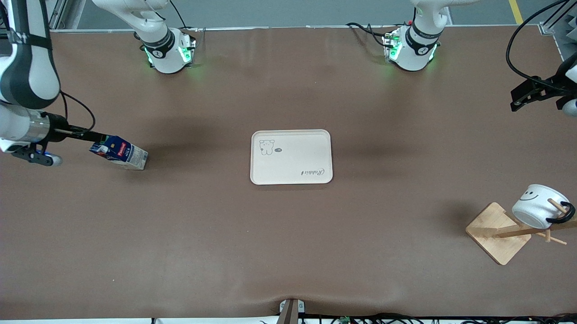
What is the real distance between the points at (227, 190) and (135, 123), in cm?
48.5
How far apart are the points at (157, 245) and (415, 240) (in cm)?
89.3
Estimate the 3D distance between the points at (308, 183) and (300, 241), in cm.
21.2
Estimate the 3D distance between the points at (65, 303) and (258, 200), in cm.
70.7
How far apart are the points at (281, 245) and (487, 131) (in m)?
0.911
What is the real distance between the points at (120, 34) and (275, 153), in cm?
94.3
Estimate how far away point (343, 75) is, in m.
1.266
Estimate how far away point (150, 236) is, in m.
1.046
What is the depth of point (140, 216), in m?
1.073
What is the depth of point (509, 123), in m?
1.177
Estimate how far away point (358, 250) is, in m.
1.016
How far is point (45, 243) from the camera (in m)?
1.040
